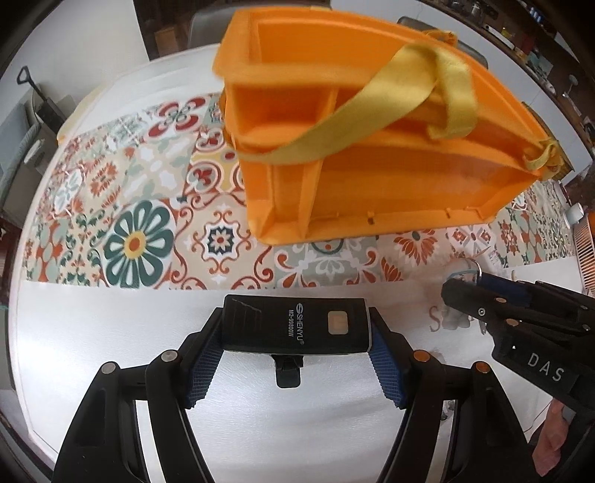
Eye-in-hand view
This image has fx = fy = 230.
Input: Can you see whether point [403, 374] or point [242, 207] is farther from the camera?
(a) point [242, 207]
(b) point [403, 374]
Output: (a)
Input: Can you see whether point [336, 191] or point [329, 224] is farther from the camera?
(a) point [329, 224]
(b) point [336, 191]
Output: (a)
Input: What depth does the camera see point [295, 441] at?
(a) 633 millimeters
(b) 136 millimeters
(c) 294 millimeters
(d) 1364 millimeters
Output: (b)
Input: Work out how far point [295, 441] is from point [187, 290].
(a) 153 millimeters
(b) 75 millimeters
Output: (a)
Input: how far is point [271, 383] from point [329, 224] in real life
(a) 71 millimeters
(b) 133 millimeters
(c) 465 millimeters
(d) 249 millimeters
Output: (b)
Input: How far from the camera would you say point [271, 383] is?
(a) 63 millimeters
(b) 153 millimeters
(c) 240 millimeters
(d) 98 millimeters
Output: (b)
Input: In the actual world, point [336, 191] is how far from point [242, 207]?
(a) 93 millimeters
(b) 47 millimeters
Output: (a)
